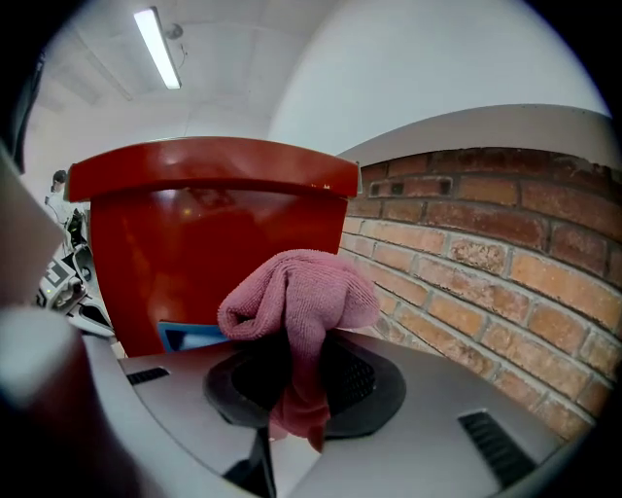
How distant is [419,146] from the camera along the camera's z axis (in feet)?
0.655

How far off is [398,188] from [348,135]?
176mm

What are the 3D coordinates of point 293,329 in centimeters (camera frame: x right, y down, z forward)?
(-0.9, 4.2, 7.7)

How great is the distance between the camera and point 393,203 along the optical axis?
0.335 m

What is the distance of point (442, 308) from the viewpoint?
21.9 cm

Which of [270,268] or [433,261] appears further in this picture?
[433,261]

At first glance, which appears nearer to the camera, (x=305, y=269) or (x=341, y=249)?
(x=305, y=269)

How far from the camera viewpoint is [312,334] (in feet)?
0.253

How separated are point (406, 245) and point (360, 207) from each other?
0.649 ft

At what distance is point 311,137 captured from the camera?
44.9 centimetres

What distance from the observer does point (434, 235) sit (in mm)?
245

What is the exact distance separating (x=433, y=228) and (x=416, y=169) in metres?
0.144

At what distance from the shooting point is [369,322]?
89mm

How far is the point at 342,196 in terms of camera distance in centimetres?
9.8

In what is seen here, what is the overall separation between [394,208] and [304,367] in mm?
382

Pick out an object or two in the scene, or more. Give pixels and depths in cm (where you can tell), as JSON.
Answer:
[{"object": "red side panel", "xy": [194, 253]}, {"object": "cloth", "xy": [295, 297], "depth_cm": 7.9}]

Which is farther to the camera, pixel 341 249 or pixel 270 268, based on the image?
pixel 341 249

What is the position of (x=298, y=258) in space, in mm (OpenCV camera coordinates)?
(-6, 3, 88)
